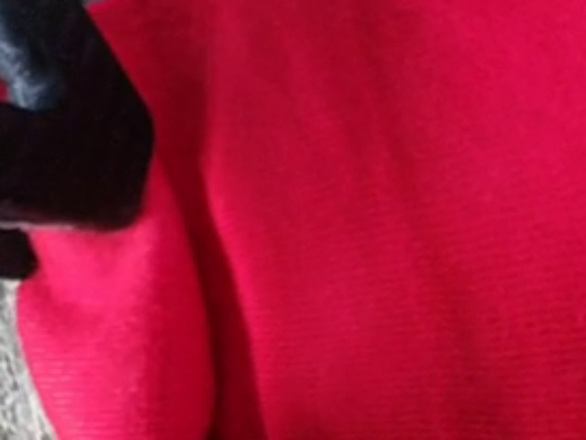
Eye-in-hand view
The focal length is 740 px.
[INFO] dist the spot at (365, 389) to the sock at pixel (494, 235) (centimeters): 1.8
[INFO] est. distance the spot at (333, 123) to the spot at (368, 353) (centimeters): 2.0
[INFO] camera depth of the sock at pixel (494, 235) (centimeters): 5.6
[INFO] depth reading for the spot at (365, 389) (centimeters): 6.4
